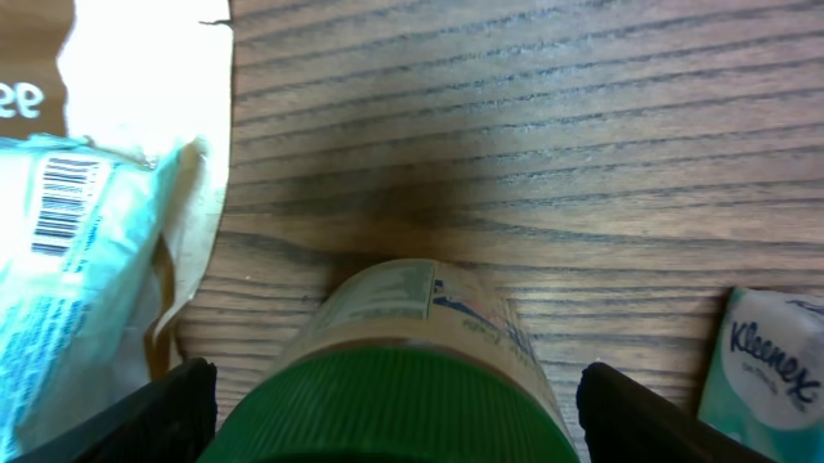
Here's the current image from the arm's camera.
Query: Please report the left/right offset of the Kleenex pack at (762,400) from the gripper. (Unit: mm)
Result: 84 millimetres to the right.
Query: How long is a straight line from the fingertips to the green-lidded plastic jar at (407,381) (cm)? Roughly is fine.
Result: About 4 centimetres.
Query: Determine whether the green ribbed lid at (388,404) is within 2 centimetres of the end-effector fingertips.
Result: Nope.
